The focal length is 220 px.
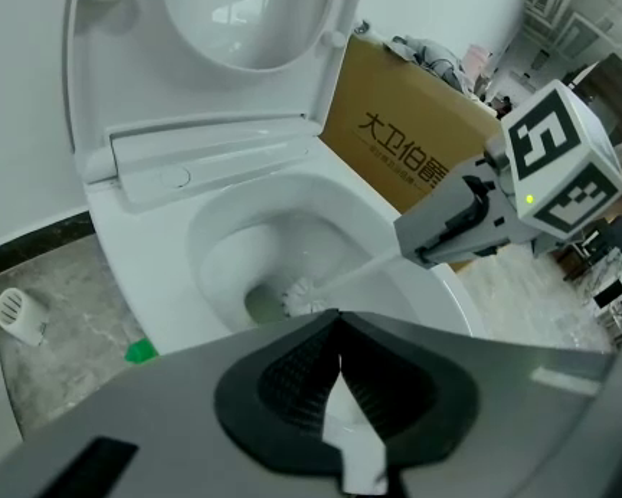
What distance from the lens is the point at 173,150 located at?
203 mm

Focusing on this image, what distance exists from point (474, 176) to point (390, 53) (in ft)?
1.895

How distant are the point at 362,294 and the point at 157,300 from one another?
32.1 cm

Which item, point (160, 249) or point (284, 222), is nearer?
point (160, 249)

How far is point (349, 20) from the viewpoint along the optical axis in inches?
8.69

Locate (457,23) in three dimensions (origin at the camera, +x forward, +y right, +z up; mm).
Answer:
(695, 886, 1331)

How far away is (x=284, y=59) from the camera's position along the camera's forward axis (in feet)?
0.803

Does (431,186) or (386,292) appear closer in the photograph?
(386,292)

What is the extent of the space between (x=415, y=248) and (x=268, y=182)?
0.700ft

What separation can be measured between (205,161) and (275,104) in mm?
149

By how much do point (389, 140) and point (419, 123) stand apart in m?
0.113

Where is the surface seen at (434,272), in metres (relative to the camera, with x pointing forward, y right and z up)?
(0.291, 0.176, -0.040)

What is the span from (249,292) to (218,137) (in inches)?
12.43

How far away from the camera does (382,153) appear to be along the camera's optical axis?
642 mm

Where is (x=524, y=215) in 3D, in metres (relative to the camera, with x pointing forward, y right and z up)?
(0.102, 0.137, 0.015)

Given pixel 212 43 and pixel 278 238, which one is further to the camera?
pixel 278 238

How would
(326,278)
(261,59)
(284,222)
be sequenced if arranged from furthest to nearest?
(326,278)
(284,222)
(261,59)

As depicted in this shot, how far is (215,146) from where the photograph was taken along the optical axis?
236mm

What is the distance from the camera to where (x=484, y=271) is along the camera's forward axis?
3.757 feet

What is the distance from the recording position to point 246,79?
216 mm

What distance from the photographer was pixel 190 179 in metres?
0.216

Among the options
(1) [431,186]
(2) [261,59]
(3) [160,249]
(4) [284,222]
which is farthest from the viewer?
(1) [431,186]

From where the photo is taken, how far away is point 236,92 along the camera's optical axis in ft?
0.739
